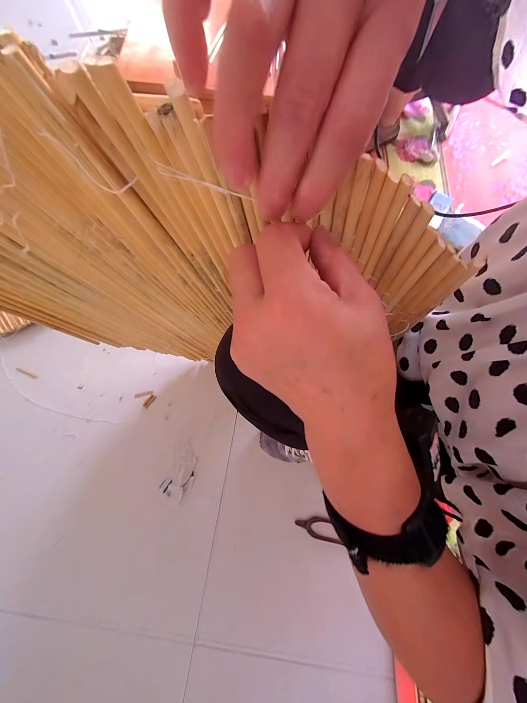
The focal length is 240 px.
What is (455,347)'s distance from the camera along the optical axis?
253 millimetres

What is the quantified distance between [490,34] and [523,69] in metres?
0.856

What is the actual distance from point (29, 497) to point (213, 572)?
2.104 feet

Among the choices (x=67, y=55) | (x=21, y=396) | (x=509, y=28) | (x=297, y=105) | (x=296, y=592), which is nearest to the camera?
(x=297, y=105)

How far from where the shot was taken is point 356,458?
12.5 cm

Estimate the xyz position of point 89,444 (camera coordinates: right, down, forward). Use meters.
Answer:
(-0.456, 0.243, 0.642)

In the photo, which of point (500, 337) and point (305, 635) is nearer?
point (500, 337)

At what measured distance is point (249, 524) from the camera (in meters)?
1.089

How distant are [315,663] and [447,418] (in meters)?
0.685

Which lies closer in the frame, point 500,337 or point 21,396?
point 500,337

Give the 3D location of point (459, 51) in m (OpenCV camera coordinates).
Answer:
(0.548, -0.835, 0.682)

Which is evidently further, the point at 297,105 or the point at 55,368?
the point at 55,368

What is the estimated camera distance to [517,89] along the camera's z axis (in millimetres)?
210

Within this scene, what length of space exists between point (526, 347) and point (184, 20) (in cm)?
25.5

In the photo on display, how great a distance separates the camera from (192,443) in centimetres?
63.7

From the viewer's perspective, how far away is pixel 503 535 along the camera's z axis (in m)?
0.194

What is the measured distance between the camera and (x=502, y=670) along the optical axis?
13.0 cm

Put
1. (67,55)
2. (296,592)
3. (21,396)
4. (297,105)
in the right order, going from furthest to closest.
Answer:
1. (67,55)
2. (296,592)
3. (21,396)
4. (297,105)

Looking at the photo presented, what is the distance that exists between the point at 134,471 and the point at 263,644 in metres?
0.517

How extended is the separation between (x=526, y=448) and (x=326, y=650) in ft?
2.570

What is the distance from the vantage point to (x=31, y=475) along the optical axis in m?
0.638

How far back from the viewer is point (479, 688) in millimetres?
133

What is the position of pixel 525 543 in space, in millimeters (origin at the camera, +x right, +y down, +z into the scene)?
(189, 138, 176)
